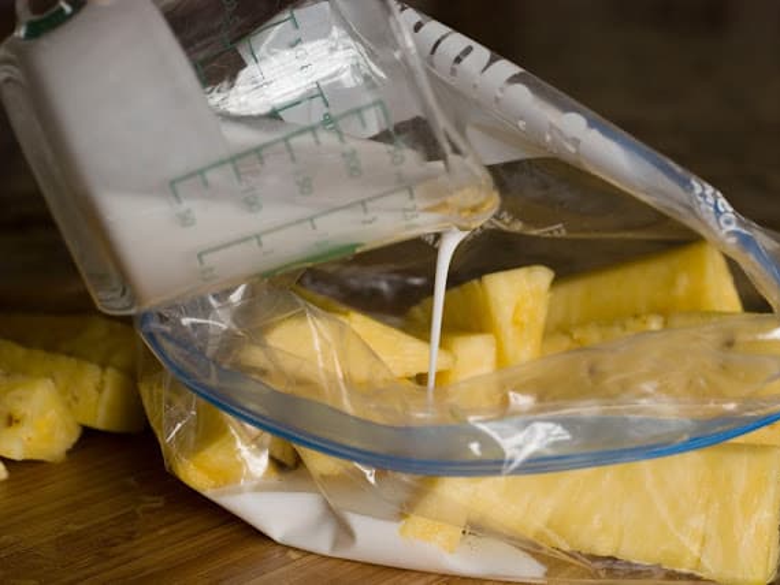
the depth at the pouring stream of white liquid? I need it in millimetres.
666

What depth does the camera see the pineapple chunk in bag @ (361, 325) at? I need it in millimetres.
677

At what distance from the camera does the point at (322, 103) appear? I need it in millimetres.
626

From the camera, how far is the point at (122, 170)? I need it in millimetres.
583

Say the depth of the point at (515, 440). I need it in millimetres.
614

